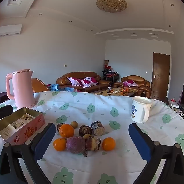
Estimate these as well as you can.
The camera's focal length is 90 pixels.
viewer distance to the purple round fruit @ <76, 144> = 0.177 m.
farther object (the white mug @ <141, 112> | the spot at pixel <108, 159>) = The white mug @ <141, 112>.
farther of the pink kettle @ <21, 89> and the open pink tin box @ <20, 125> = The pink kettle.
